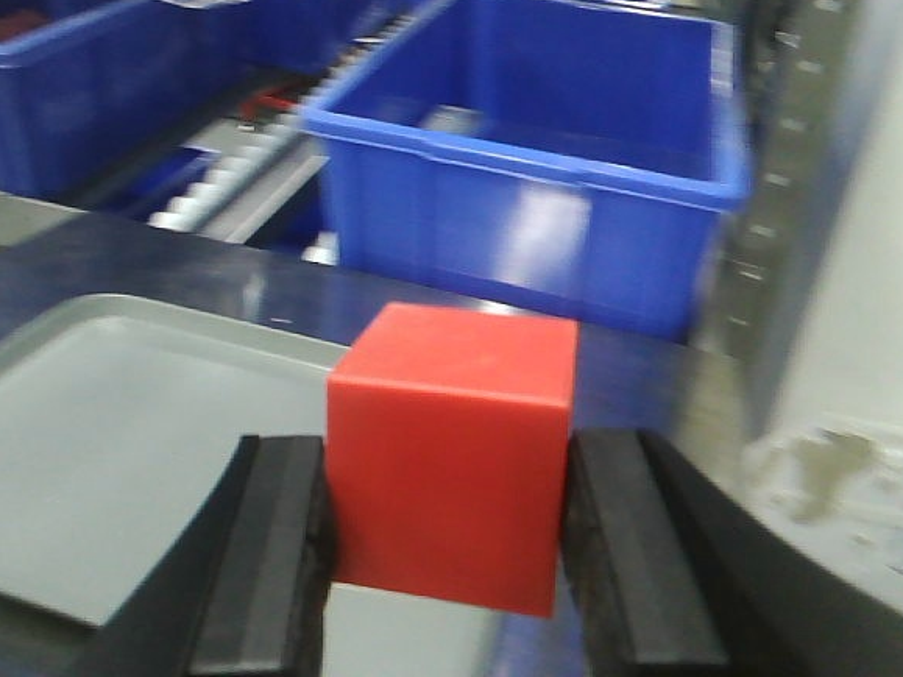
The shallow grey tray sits 17.9 inches from the camera.
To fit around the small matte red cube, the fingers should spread 1.3 inches.
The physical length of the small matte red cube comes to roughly 1.9 inches.
